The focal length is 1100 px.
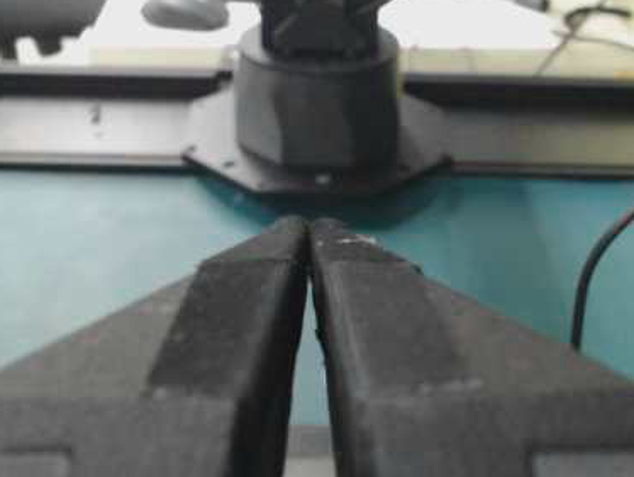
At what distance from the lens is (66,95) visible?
0.82 metres

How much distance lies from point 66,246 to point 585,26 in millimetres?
654

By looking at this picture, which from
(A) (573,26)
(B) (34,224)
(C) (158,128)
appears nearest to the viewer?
(B) (34,224)

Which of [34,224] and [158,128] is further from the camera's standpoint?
[158,128]

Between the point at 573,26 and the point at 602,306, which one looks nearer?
the point at 602,306

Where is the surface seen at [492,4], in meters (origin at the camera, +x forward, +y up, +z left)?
(1.123, 0.249, -0.187)

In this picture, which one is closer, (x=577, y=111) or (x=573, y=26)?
(x=577, y=111)

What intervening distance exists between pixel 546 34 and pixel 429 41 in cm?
12.1

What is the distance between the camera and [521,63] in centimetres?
102.6

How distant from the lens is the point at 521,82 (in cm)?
79.6

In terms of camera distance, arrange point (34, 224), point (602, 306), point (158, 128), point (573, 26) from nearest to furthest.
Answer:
point (602, 306) < point (34, 224) < point (158, 128) < point (573, 26)

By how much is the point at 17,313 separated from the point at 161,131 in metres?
0.23

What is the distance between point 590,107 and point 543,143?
7.7 cm

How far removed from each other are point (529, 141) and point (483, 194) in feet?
0.31

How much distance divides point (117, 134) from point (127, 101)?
0.05 metres

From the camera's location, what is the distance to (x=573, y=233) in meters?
0.64

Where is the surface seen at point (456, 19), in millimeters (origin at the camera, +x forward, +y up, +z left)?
(1082, 224, -143)

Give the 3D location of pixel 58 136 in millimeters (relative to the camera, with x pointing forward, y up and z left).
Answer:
(757, 73, 183)

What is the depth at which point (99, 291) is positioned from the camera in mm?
591

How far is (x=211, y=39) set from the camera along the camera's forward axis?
40.25 inches

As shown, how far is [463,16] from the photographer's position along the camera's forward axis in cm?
109.2

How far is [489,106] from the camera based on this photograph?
2.601 feet

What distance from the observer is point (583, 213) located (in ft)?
2.15
